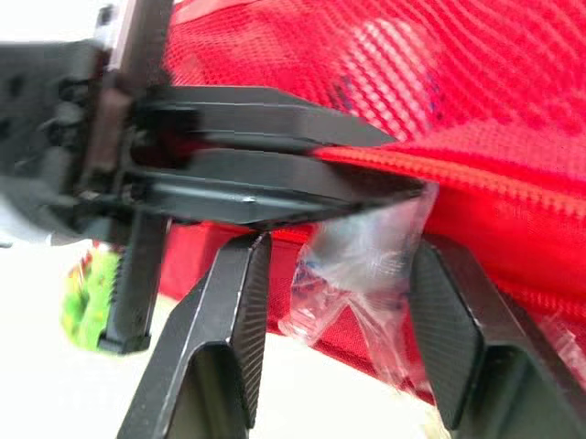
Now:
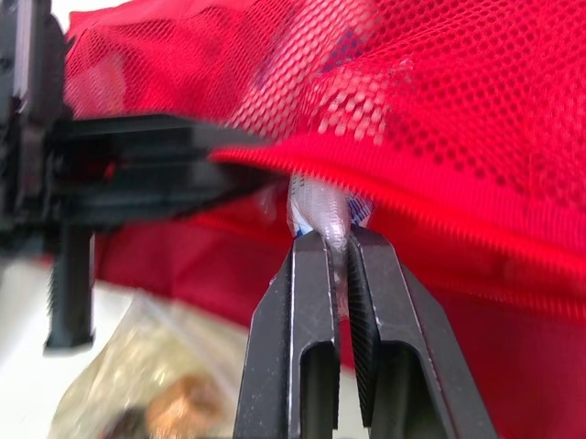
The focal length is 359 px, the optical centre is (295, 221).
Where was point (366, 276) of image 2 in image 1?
on the gripper
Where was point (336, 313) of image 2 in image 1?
on the gripper
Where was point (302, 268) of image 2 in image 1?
moved
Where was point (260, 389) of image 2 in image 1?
on the gripper
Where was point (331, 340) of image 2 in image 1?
on the gripper
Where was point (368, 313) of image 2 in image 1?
on the gripper
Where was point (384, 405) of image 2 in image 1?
on the gripper
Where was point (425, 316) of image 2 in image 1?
on the gripper
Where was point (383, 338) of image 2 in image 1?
on the gripper
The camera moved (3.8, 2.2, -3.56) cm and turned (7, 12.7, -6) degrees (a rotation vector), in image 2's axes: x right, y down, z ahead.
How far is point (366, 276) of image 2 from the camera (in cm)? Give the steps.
Match in image 1: it moves with the camera, so can't triangulate
Estimated depth ≈ 7.0 cm
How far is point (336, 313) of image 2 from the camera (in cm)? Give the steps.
Match in image 1: it moves with the camera, so can't triangulate
Estimated depth ≈ 6.3 cm
